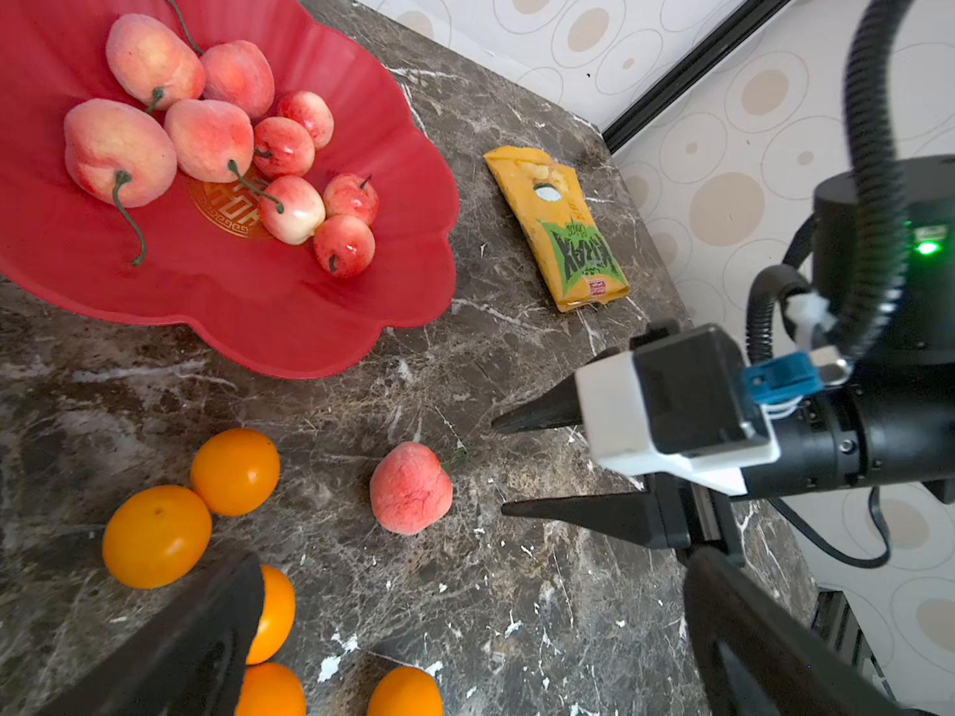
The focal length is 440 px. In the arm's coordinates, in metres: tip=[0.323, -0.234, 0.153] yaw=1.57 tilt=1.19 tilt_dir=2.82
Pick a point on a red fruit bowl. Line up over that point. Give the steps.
Red fruit bowl: at (24, 39)
Where the gripper would land: (286, 607)
Error right in the image: about -0.164 m
Error up in the image: about 0.193 m
Image right, in the arm's axes = (cos(yaw), sin(yaw)) = (cos(1.57), sin(1.57)) = (0.001, 1.000)
Image up, in the arm's axes = (-sin(yaw), cos(yaw)) = (-1.000, 0.001)
Move = error right * image right + error up * image up = -0.164 * (0.001, 1.000) + 0.193 * (-1.000, 0.001) = (-0.193, -0.164) m
Goal = tip + move = (0.323, -0.234) + (-0.193, -0.164) = (0.130, -0.398) m
Distance to move = sqrt((-0.193)^2 + (-0.164)^2) = 0.253 m
Lined up already (within 0.02 m)? 0.253 >= 0.02, so no
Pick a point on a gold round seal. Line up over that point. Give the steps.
Gold round seal: at (218, 206)
Where the gripper would land: (286, 607)
Error right in the image: about -0.075 m
Error up in the image: about 0.181 m
Image right, in the arm's axes = (cos(yaw), sin(yaw)) = (cos(1.57), sin(1.57)) = (0.001, 1.000)
Image up, in the arm's axes = (-sin(yaw), cos(yaw)) = (-1.000, 0.001)
Move = error right * image right + error up * image up = -0.075 * (0.001, 1.000) + 0.181 * (-1.000, 0.001) = (-0.181, -0.075) m
Goal = tip + move = (0.323, -0.234) + (-0.181, -0.075) = (0.142, -0.309) m
Distance to move = sqrt((-0.181)^2 + (-0.075)^2) = 0.196 m
Lined up already (within 0.02 m)? 0.196 >= 0.02, so no
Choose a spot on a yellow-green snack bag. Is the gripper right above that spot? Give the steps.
Yellow-green snack bag: at (555, 226)
Where the gripper would land: (286, 607)
Error right in the image: about 0.199 m
Error up in the image: about 0.324 m
Image right, in the arm's axes = (cos(yaw), sin(yaw)) = (cos(1.57), sin(1.57)) = (0.001, 1.000)
Image up, in the arm's axes = (-sin(yaw), cos(yaw)) = (-1.000, 0.001)
Move = error right * image right + error up * image up = 0.199 * (0.001, 1.000) + 0.324 * (-1.000, 0.001) = (-0.324, 0.199) m
Goal = tip + move = (0.323, -0.234) + (-0.324, 0.199) = (-0.001, -0.035) m
Distance to move = sqrt((-0.324)^2 + 0.199^2) = 0.380 m
Lined up (within 0.02 m)? 0.380 >= 0.02, so no
